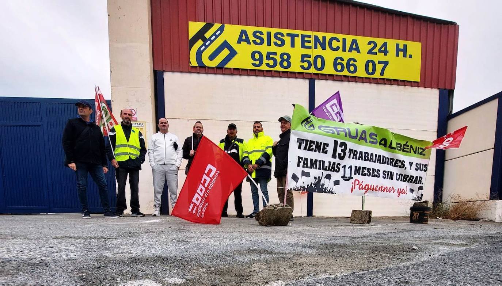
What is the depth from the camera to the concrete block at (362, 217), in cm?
452.7
